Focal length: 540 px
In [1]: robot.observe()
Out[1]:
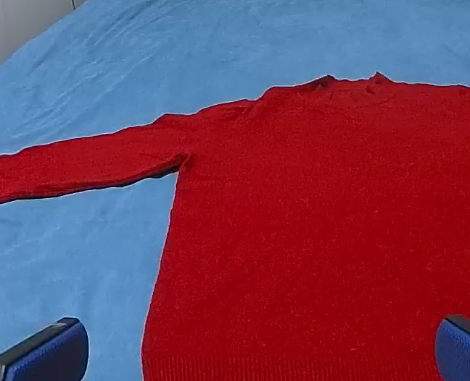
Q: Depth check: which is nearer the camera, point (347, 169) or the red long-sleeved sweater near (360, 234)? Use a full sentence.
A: Between point (347, 169) and the red long-sleeved sweater near (360, 234), the lens is nearest to the red long-sleeved sweater near (360, 234).
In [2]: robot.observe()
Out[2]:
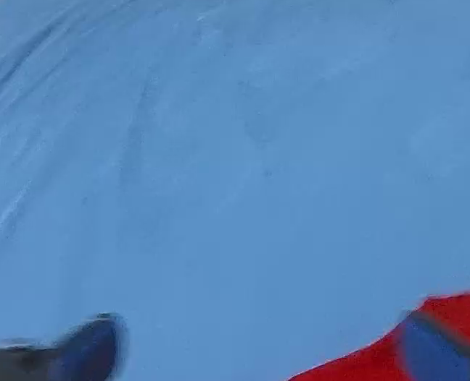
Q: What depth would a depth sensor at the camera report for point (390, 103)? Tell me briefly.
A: The range from the camera to point (390, 103) is 493 millimetres.
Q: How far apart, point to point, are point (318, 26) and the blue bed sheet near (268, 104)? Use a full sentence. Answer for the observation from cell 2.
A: The distance separating point (318, 26) and the blue bed sheet near (268, 104) is roughly 190 millimetres.
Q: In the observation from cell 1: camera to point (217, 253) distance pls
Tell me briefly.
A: The range from the camera to point (217, 253) is 495 millimetres.
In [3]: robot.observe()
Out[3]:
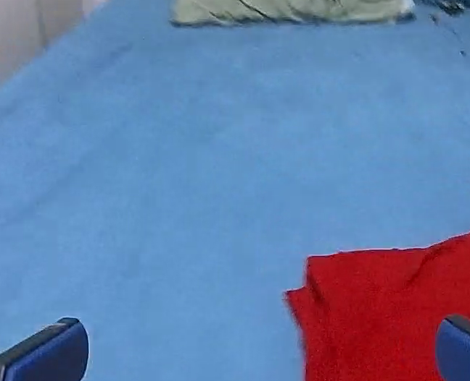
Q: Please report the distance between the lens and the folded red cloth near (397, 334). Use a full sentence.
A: The distance between the camera and the folded red cloth near (397, 334) comes out to 431 millimetres.
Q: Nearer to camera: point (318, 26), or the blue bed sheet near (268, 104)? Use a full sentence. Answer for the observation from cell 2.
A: Of point (318, 26) and the blue bed sheet near (268, 104), the one in front from the camera's view is the blue bed sheet near (268, 104).
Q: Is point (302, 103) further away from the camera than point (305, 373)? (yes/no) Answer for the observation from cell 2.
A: yes
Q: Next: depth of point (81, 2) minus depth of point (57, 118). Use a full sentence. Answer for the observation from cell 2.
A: Point (81, 2) is farther from the camera than point (57, 118) by 298 millimetres.
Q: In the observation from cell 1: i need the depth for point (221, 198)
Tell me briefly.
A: From the lens, point (221, 198) is about 570 millimetres away.
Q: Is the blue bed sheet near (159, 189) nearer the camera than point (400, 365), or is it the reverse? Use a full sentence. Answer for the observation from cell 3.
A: Of the blue bed sheet near (159, 189) and point (400, 365), the shallower in depth is point (400, 365).
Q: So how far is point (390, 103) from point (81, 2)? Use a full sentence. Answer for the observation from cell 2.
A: The direct distance between point (390, 103) and point (81, 2) works out to 616 millimetres.
